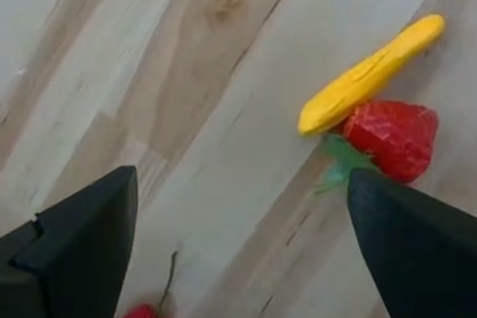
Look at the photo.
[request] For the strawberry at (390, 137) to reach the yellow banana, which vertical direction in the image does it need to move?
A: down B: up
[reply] B
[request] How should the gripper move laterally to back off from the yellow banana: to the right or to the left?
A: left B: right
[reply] A
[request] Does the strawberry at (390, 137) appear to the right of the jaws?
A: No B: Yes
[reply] B
